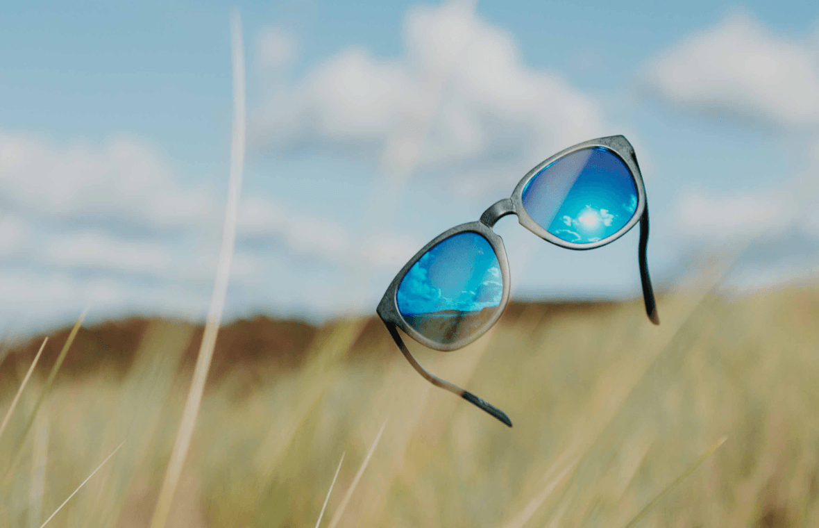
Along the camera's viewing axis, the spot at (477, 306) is 11 in out.
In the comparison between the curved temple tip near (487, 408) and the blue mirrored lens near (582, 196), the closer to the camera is the curved temple tip.
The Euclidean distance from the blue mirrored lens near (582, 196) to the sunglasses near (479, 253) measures 3 in.
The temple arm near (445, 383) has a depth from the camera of 10 in.
